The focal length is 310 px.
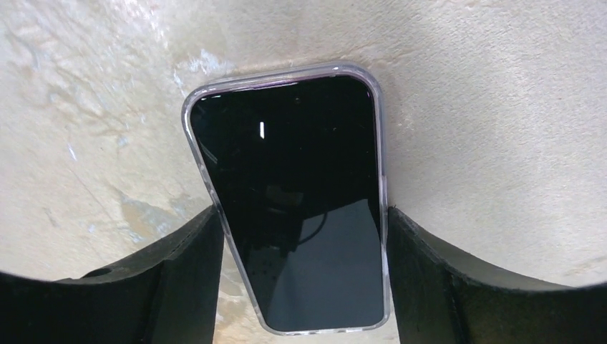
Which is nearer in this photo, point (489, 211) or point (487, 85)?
point (487, 85)

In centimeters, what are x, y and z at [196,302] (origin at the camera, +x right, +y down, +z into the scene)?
(-3.1, 3.4, 8.5)

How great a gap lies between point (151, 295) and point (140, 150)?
0.093 m

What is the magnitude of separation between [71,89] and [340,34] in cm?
10.8

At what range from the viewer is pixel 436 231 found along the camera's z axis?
0.156 m

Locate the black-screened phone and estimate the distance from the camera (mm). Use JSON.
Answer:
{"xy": [293, 215], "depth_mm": 141}

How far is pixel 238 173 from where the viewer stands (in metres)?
0.131

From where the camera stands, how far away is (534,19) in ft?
0.351

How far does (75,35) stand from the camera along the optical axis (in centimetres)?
11.3

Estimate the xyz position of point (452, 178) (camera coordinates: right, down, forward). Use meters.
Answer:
(0.064, 0.001, 0.140)

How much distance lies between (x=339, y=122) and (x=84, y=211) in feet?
0.444

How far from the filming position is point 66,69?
0.119m

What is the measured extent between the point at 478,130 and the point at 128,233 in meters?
0.175

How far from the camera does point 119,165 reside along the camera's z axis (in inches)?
5.53

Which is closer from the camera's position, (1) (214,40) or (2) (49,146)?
(1) (214,40)

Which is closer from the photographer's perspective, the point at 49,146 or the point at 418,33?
the point at 418,33

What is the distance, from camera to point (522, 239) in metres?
0.157

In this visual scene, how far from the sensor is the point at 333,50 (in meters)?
0.114
